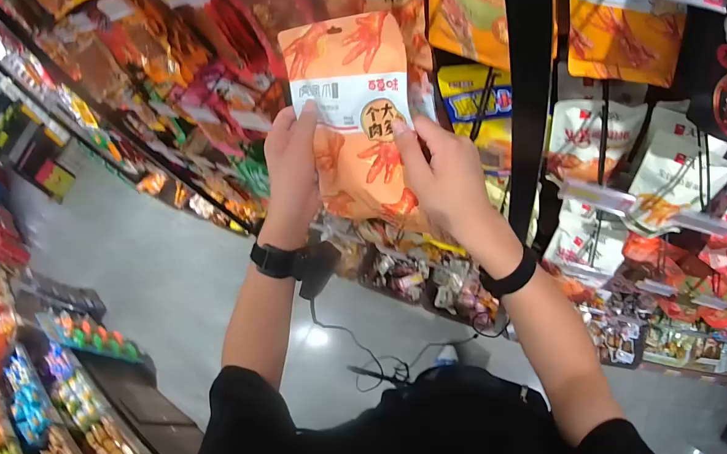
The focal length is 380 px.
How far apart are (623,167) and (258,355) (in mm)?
717

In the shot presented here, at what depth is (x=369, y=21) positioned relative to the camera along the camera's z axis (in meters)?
0.32

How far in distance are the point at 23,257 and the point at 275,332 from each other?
4.38 metres

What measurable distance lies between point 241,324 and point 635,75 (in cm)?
57.6

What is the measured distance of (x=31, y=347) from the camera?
3.999 feet

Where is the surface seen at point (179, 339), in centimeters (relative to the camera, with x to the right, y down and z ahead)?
(-99.2, 65.5, 184.8)

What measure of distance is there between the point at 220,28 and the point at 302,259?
1.439ft

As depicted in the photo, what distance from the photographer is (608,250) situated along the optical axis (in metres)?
0.70

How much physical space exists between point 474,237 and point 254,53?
1.636 ft

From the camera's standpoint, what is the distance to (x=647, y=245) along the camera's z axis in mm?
648

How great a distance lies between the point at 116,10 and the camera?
424mm

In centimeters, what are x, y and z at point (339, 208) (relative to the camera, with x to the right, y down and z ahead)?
(-3.0, -2.3, 47.6)

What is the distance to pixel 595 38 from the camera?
13.53 inches

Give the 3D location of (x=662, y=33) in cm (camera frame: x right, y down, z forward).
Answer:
(34.9, -19.8, 28.5)

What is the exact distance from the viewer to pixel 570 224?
0.74m

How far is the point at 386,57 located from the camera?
33.0 centimetres

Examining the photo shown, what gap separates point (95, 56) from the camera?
76.2 cm
